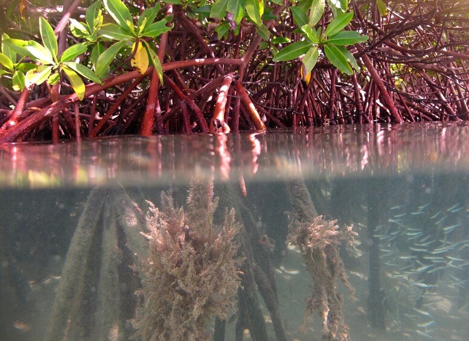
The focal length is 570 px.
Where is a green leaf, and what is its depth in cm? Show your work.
Location: (155, 61)
Endpoints: (143, 40), (162, 83)
Size in the image = sqrt((162 - 143)^2 + (83 - 40)^2) = 47 px
Physical size: about 11.1 cm
Depth = focal length * physical size / size in the image = 570 * 11.1 / 47 = 134.6 cm
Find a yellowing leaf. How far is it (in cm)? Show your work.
Location: (140, 58)
Endpoints: (136, 41), (142, 73)
Size in the image = sqrt((142 - 136)^2 + (73 - 41)^2) = 33 px
Physical size: about 7.7 cm
Depth = focal length * physical size / size in the image = 570 * 7.7 / 33 = 133.0 cm
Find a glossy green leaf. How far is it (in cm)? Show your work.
Location: (347, 38)
Endpoints: (327, 39), (367, 37)
Size in the image = sqrt((367 - 327)^2 + (39 - 37)^2) = 40 px
Physical size: about 9.2 cm
Depth = focal length * physical size / size in the image = 570 * 9.2 / 40 = 131.1 cm
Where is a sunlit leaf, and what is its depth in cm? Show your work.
Location: (48, 37)
Endpoints: (41, 17), (56, 58)
Size in the image = sqrt((56 - 41)^2 + (58 - 17)^2) = 44 px
Physical size: about 9.7 cm
Depth = focal length * physical size / size in the image = 570 * 9.7 / 44 = 125.7 cm
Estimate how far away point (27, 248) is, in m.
0.889
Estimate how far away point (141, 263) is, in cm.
85.9
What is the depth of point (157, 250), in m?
0.868
